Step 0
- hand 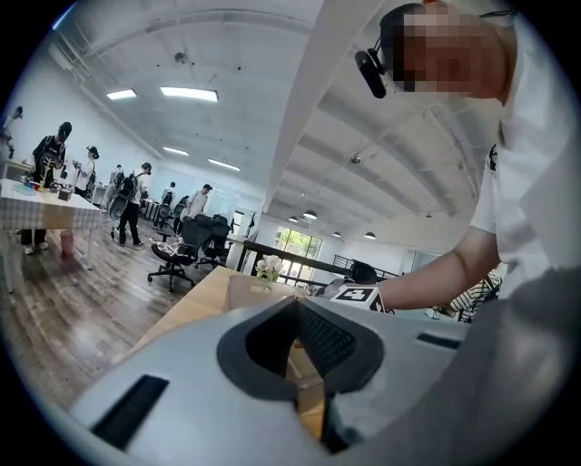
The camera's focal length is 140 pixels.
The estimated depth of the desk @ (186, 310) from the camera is 0.43 m.
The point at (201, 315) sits 0.44 m from the camera.
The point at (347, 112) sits 2.00 m from the camera.
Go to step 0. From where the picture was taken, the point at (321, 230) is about 5.85 m away.
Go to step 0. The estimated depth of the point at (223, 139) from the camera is 3.92 m.
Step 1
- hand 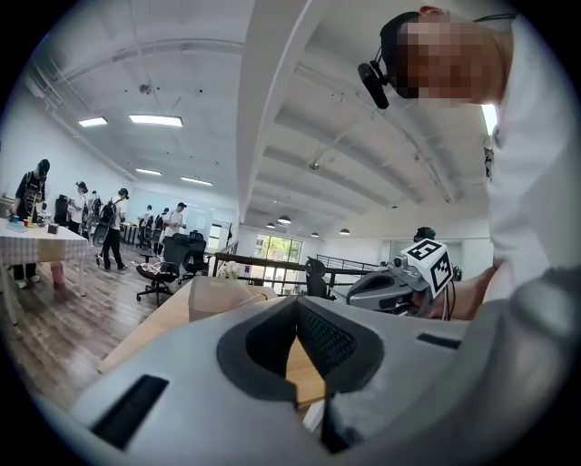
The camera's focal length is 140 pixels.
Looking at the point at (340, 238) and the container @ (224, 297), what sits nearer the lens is the container @ (224, 297).
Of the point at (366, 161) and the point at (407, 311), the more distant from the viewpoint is the point at (366, 161).
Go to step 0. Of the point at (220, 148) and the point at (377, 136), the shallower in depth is the point at (377, 136).
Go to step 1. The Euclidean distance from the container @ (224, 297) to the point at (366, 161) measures 3.87 m.
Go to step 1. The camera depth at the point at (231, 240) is 5.20 m.
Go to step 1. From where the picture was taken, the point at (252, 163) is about 1.63 m away.
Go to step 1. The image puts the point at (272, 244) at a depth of 5.82 m.
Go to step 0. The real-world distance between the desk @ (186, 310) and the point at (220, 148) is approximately 5.91 m.
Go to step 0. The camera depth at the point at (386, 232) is 5.44 m.
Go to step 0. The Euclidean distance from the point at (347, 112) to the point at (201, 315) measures 3.31 m.
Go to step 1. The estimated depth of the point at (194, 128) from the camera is 2.59 m.
